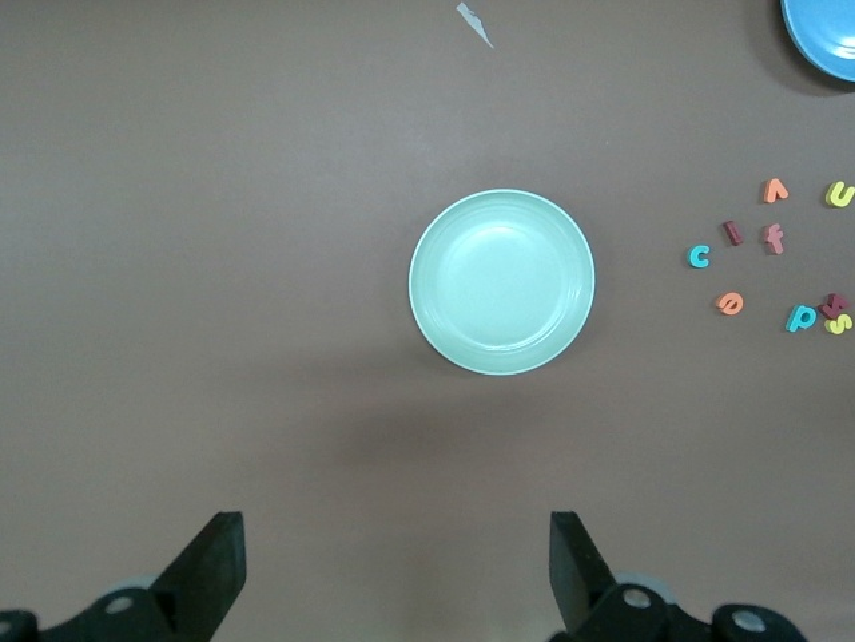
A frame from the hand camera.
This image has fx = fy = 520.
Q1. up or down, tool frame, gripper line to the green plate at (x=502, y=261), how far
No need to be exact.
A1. 10 cm up

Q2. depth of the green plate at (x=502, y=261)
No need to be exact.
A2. 56 cm

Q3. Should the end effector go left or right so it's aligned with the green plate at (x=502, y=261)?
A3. Right

